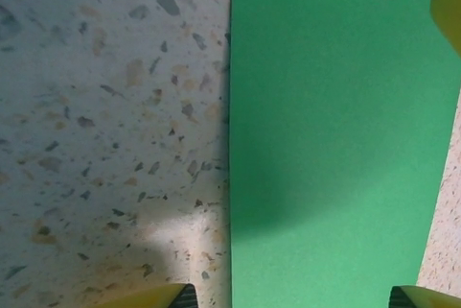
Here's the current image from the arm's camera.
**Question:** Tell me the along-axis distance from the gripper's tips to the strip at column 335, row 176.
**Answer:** About 4 centimeters

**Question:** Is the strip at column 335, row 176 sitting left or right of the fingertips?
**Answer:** Right

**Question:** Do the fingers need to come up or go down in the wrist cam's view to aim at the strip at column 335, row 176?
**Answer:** Up

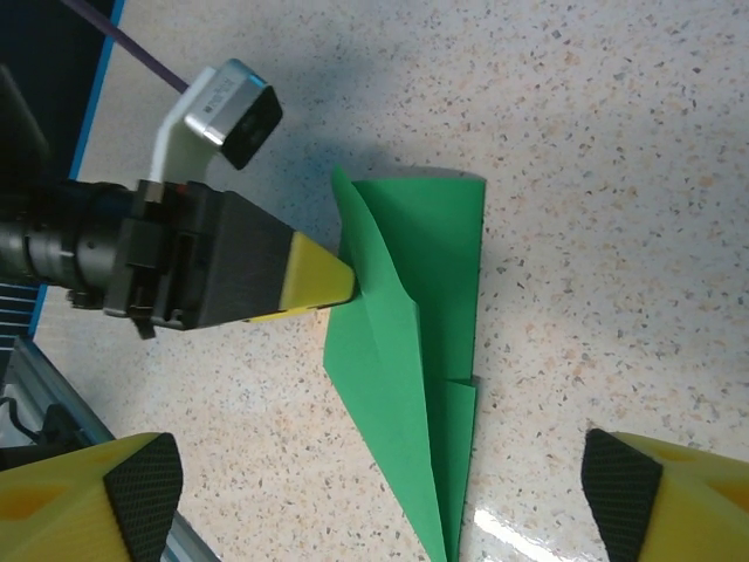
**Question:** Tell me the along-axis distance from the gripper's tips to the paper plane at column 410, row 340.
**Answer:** About 11 centimeters

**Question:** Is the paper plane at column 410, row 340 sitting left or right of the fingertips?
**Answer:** Right

